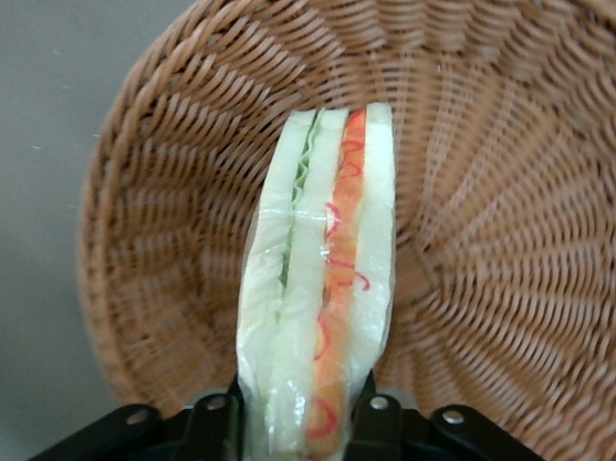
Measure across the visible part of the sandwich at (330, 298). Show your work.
Actual size ≈ 4.9 cm
Opposite edges: (240, 292), (391, 303)
Apparent size = sqrt((391 - 240)^2 + (303 - 292)^2) = 151 px
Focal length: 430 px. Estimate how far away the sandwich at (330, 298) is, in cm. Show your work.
Distance from the camera = focal length * actual size / apparent size = 430 * 4.9 / 151 = 14.0 cm
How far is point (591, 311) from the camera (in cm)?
22.3
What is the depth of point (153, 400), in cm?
21.2
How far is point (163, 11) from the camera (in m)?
0.218
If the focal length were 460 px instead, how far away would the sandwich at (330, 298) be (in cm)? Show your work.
Distance from the camera = focal length * actual size / apparent size = 460 * 4.9 / 151 = 14.9 cm
